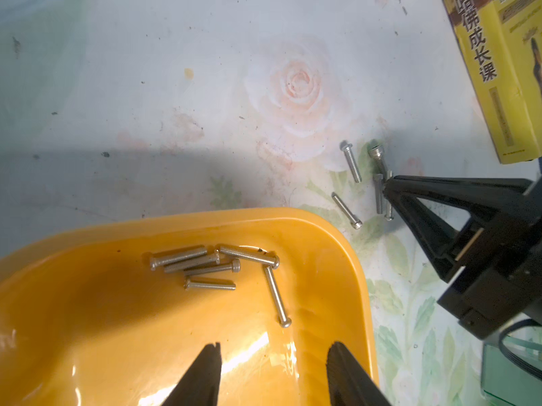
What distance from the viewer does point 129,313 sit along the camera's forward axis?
0.419ft

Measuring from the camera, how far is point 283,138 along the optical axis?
0.18 metres

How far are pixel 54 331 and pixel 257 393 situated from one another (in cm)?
12.4

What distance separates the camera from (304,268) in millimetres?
155

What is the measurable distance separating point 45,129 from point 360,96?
23.2 centimetres

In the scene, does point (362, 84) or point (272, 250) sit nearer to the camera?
point (272, 250)

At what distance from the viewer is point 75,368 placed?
4.52 inches

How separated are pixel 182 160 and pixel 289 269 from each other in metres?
0.10

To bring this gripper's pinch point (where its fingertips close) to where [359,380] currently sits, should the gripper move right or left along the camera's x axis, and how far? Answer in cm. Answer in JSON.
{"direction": "right", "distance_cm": 2.6}

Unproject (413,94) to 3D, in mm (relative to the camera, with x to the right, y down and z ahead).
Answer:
(155, -110, 253)

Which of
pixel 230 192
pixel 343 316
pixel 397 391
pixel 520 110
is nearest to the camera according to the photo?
pixel 343 316

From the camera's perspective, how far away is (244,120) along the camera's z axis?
0.554ft

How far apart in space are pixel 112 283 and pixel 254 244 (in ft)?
0.28

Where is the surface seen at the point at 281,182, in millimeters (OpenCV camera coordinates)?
(8, -14, 177)

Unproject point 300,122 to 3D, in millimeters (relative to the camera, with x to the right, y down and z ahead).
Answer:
(24, -60, 189)

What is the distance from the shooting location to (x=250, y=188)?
0.545ft

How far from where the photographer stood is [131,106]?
14.0 centimetres

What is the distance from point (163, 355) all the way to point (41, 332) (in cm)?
5.9

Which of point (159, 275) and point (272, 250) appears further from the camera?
point (272, 250)

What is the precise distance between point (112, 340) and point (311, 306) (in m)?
0.12

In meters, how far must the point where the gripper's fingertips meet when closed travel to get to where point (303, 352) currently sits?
0.09

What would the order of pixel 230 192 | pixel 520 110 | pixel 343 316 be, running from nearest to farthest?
pixel 343 316
pixel 230 192
pixel 520 110

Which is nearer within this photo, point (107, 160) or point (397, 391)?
point (107, 160)

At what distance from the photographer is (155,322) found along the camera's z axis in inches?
5.19

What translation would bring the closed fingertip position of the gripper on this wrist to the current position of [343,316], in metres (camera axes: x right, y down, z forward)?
(0.041, 0.006, 0.037)

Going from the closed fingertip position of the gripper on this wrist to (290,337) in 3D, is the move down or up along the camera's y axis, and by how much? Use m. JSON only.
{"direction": "down", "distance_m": 0.038}

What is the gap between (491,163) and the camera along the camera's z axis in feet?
1.02
